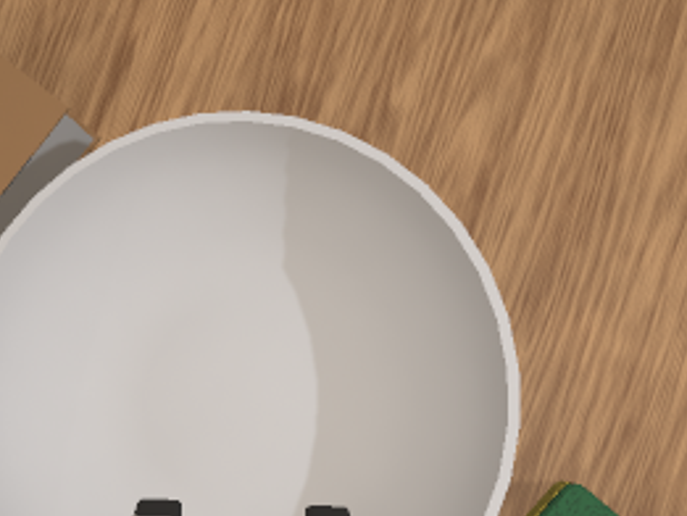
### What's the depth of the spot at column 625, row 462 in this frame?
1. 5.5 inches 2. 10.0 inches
2

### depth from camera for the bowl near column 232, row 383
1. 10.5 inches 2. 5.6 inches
1

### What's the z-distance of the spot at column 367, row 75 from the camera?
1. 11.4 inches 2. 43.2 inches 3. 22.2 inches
1

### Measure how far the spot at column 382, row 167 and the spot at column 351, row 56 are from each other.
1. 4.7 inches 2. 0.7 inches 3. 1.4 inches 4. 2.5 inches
4

